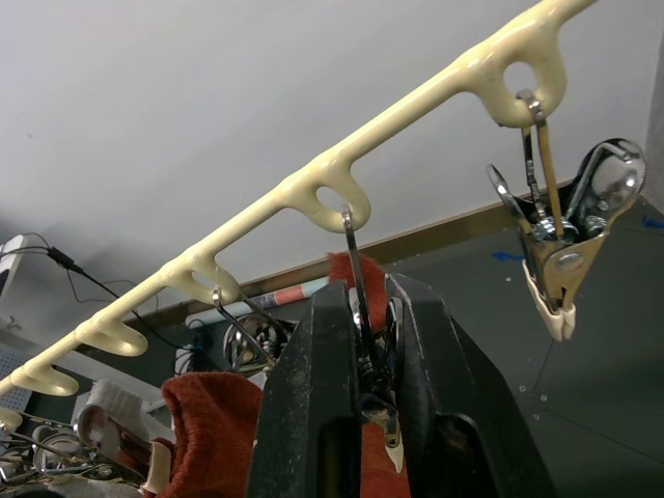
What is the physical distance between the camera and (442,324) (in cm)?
7.6

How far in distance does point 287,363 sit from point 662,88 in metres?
0.983

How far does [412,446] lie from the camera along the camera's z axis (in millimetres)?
69

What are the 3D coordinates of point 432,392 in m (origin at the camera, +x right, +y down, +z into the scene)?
(0.016, 0.023, 0.063)

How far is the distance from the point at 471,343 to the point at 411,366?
11mm

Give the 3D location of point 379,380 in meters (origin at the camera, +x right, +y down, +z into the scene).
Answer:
(0.010, 0.028, 0.086)

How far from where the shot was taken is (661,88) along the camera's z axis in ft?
2.487

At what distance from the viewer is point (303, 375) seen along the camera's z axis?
0.218 ft

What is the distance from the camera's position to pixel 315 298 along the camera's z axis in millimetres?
84

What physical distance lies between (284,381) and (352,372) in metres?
0.012

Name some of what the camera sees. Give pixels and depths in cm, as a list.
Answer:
- silver clip (370,386): 8.5 cm

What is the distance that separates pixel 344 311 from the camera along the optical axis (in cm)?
7.8

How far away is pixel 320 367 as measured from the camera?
6.7 centimetres

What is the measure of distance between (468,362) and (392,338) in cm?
2.2

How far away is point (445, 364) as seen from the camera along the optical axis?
0.220ft
